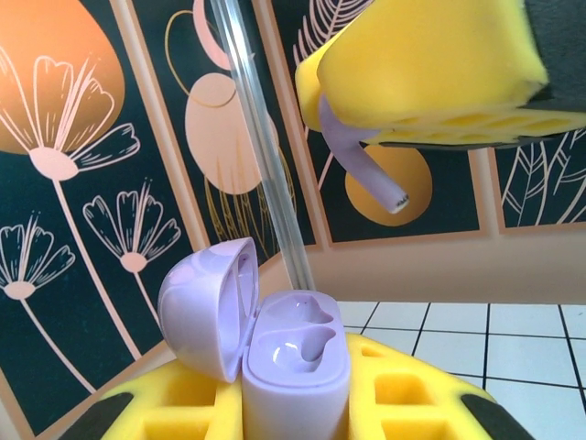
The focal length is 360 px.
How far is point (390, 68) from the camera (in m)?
0.068
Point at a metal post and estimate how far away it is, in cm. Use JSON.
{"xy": [261, 137], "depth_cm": 81.4}
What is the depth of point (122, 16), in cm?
56.9
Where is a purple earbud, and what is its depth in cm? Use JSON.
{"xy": [361, 162], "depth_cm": 8.1}
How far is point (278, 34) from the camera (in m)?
0.738
